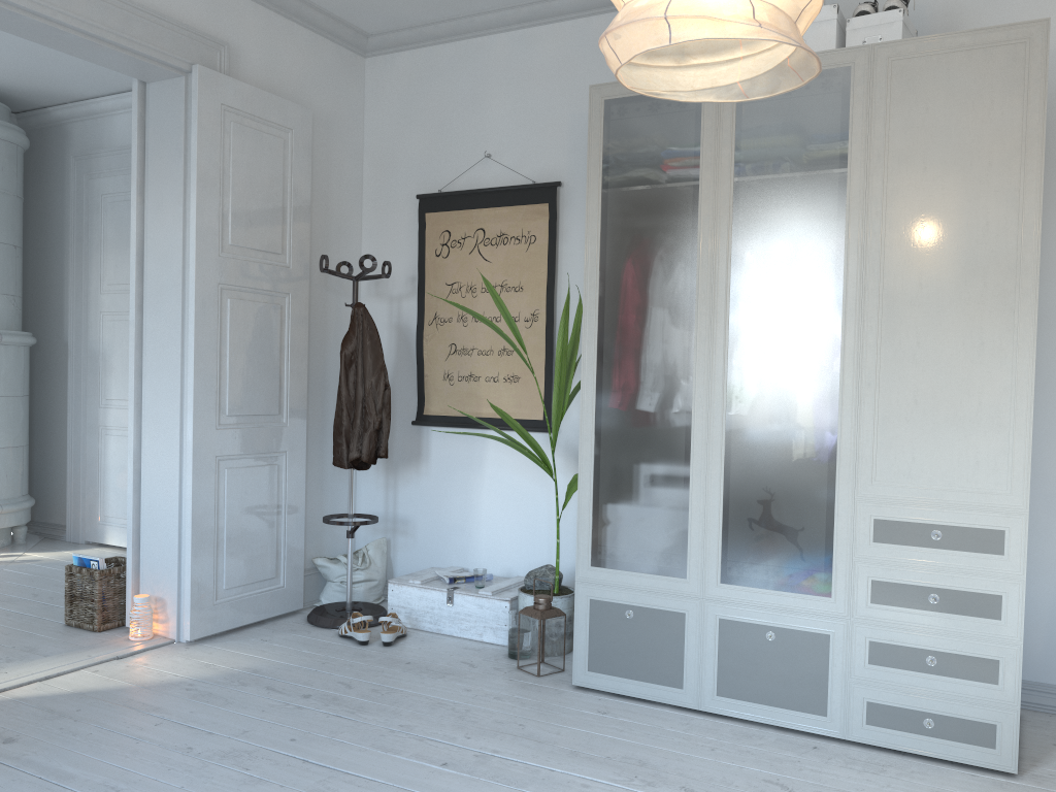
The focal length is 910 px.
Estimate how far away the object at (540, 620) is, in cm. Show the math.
Edge pixels: (537, 579), (534, 675)
Real span ≈ 37.1 cm
Span in the image = √((537 − 534)² + (675 − 579)²) = 96 px
Distance from the camera = focal length × real span / span in the image = 910 × 37.1 / 96 = 351.7 cm
